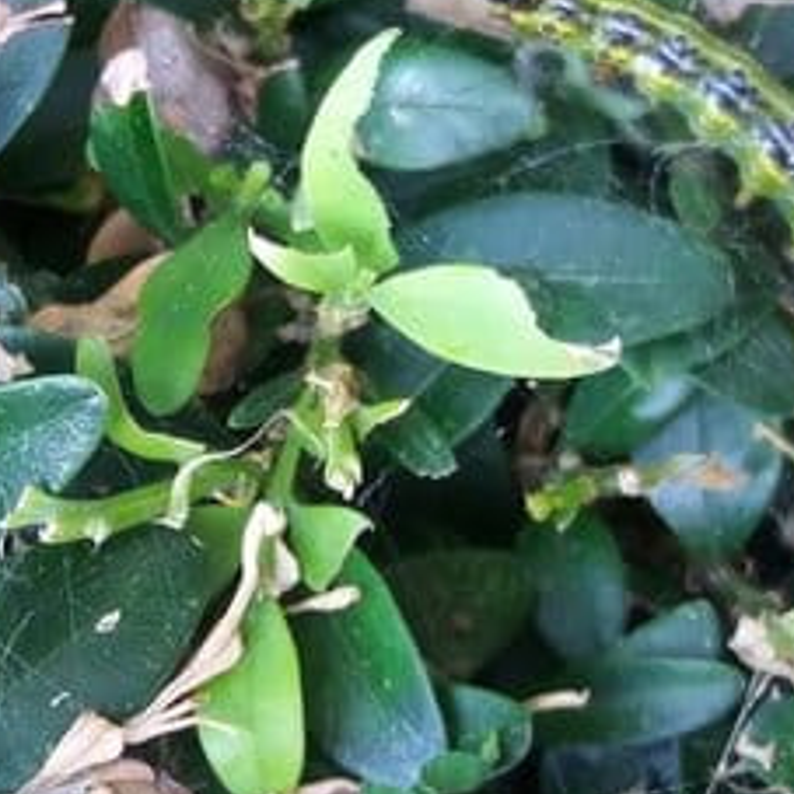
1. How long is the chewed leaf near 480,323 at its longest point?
About 12 millimeters
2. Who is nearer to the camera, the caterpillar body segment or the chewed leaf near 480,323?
The chewed leaf
